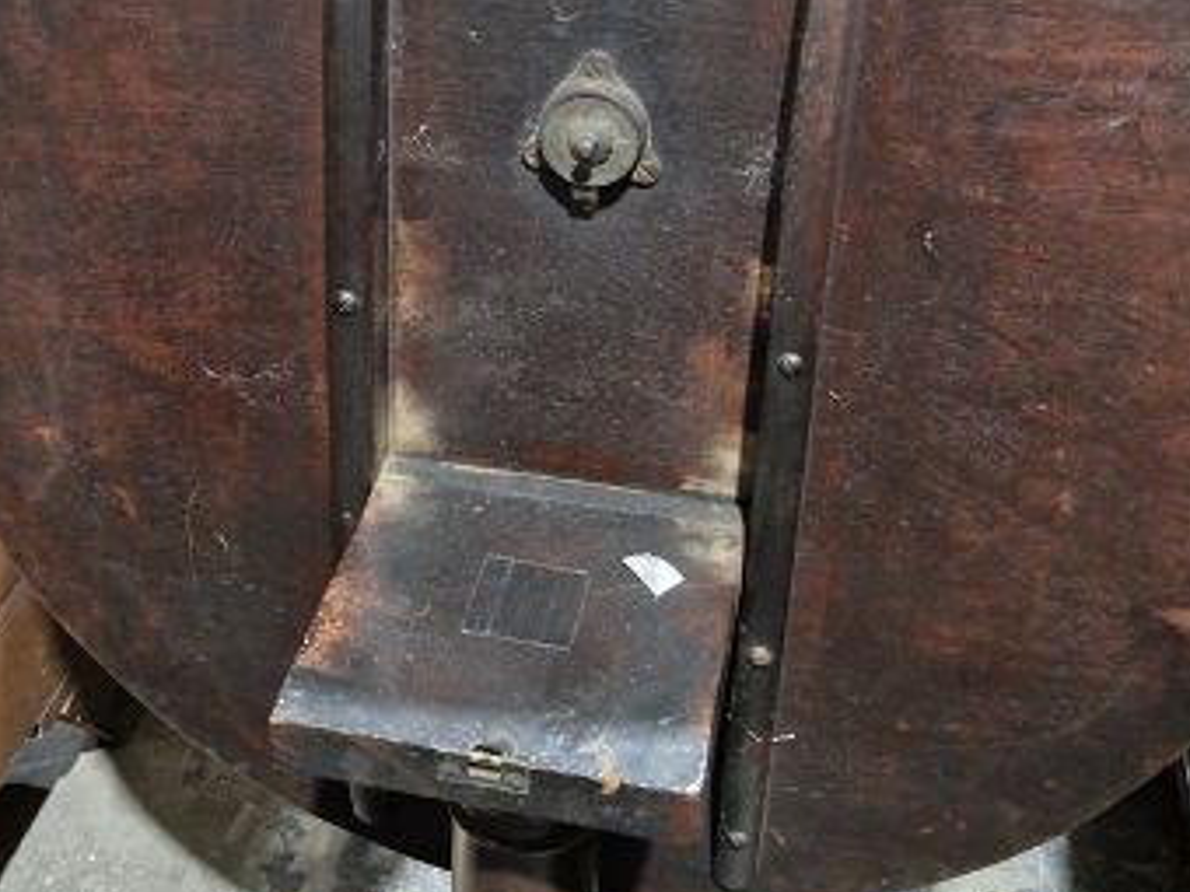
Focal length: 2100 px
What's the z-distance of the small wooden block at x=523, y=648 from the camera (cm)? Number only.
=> 106.2
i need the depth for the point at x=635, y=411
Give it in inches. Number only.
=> 44.2
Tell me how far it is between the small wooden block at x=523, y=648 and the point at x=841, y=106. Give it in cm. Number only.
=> 31.6
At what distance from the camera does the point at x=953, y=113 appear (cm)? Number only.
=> 101.5
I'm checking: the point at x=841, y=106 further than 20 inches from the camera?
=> Yep
